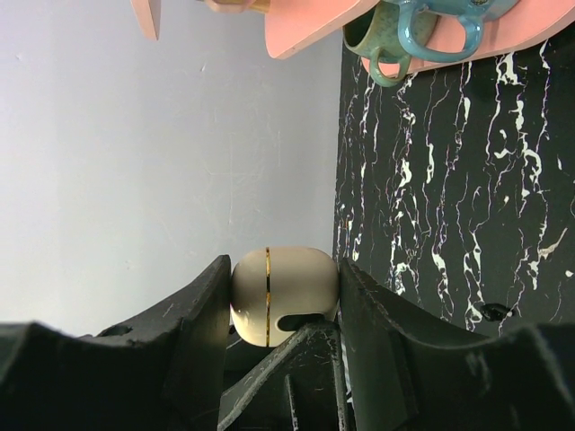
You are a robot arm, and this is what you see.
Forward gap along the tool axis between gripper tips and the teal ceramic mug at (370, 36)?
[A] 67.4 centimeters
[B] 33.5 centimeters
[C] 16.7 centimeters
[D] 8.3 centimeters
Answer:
B
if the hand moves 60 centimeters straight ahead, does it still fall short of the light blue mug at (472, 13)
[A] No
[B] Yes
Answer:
A
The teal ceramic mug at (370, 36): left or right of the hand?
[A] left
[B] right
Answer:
B
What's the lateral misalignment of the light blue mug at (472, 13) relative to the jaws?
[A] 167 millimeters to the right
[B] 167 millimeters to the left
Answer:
A
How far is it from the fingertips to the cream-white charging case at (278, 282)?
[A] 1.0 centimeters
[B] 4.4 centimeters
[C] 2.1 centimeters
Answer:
C
